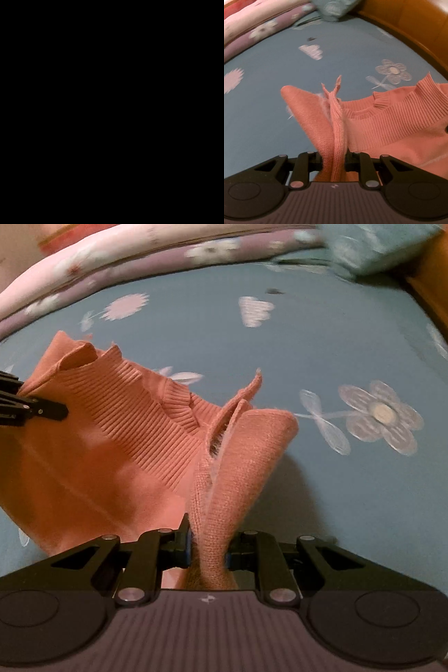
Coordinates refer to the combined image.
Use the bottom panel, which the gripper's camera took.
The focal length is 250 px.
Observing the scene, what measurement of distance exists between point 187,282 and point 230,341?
336 mm

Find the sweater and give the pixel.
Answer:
(96, 449)

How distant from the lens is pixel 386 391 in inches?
14.74

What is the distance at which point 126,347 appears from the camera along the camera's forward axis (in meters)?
0.518

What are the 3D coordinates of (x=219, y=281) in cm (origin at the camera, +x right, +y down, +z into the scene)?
(-0.4, -45.8, 60.1)

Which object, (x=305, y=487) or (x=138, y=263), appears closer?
(x=305, y=487)

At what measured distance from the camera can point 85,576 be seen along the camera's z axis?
2.23 inches

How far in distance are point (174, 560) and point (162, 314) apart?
0.611 m

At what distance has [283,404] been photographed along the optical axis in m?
0.388

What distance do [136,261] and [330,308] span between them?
647mm

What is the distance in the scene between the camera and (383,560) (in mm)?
263

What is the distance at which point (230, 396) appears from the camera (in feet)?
1.340

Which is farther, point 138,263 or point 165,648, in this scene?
point 138,263

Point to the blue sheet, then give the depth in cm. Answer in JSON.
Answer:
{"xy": [371, 499], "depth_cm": 30.2}

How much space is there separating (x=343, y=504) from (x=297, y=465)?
0.083 m

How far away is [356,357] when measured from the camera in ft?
1.362

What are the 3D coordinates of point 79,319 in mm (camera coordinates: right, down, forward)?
(-453, -421, 652)

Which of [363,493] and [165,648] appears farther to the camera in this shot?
[363,493]

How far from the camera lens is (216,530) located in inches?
4.16
